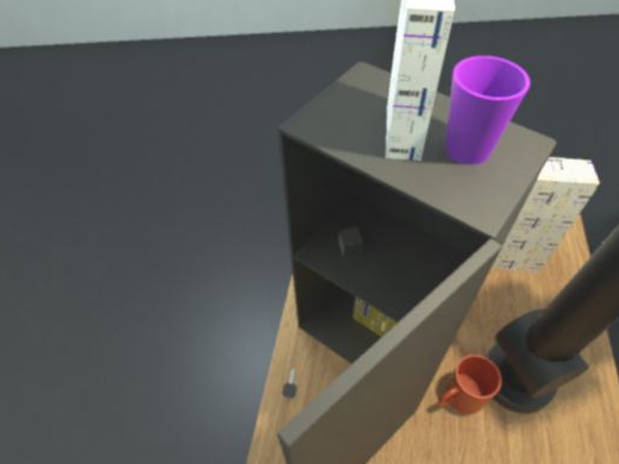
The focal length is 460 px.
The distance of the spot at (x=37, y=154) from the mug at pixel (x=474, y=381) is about 2.493 m.
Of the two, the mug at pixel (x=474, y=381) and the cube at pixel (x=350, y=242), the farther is the mug.
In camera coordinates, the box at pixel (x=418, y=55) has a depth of 0.424 m.
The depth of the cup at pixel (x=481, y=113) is 0.454 m.
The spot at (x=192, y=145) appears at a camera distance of 2.520 m.
